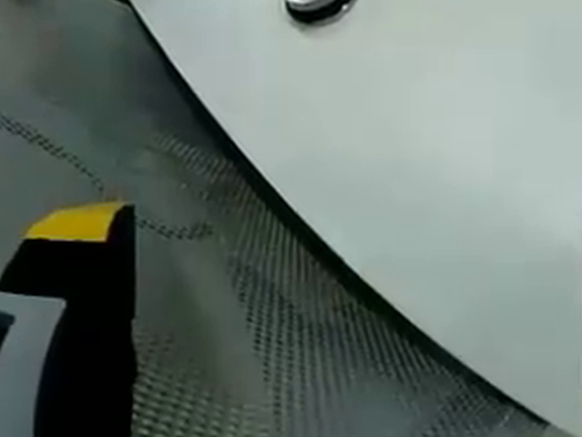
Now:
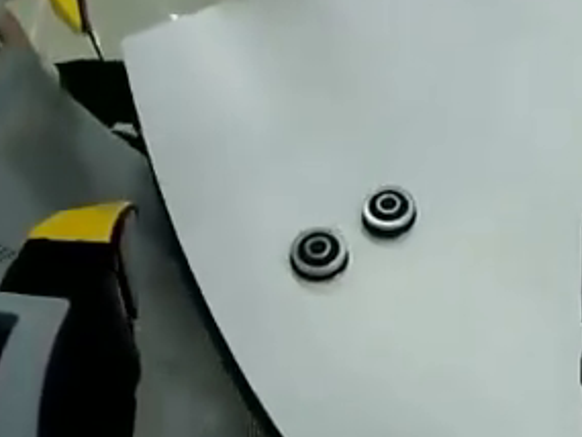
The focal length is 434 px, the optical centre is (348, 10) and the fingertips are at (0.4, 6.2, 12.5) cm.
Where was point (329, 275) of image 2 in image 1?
[329, 8]
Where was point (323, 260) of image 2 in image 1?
out of view
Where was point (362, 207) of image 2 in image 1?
out of view
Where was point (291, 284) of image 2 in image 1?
[287, 33]
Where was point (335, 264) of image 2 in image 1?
out of view
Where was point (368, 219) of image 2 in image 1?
out of view
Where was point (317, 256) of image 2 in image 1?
out of view
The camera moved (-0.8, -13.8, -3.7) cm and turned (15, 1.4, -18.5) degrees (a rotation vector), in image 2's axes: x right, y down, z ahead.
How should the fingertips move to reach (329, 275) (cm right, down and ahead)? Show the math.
Match in image 1: (329, 8)
Lens distortion: too large to triangulate
Depth ≈ 27.4 cm
Right of the camera ≈ -1.4 cm
Down from the camera ≈ 19.3 cm
Offset = (right, down, depth) − fingertips = (-1.4, 19.3, 27.4) − (0.4, 6.2, 12.5) = (-1.8, 13.1, 14.9) cm
Would the fingertips close on that exact spot? no
